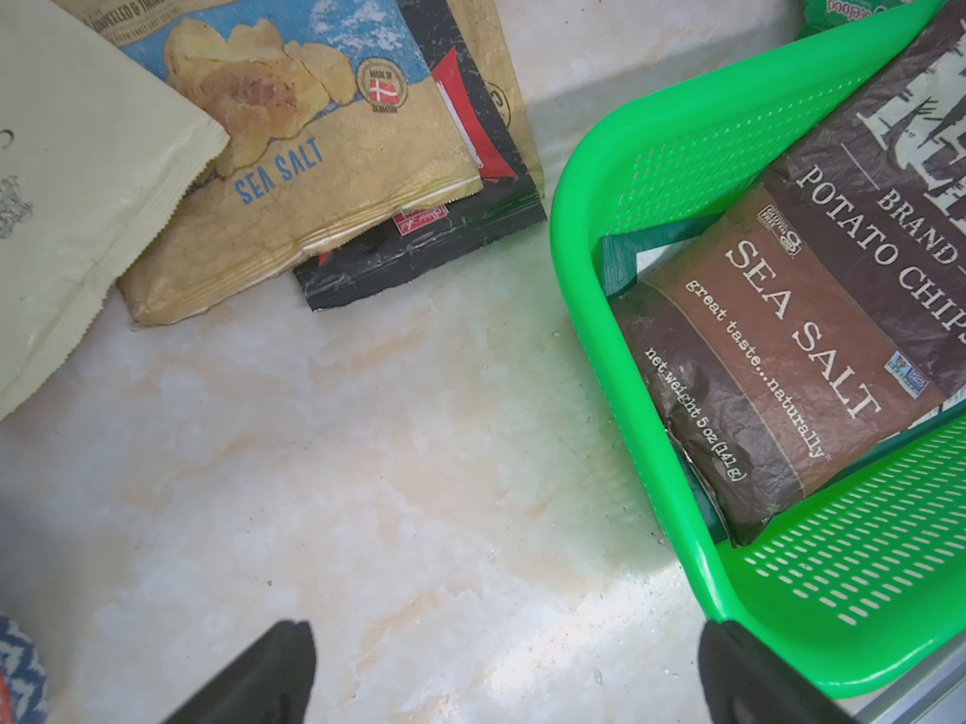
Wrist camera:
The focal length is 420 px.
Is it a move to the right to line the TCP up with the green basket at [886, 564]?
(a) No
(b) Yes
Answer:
(b) Yes
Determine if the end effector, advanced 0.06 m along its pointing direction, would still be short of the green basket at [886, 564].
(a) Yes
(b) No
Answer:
(a) Yes
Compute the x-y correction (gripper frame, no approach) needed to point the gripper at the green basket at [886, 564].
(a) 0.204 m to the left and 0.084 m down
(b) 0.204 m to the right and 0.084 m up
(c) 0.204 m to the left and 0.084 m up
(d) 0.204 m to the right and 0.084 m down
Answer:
(d) 0.204 m to the right and 0.084 m down
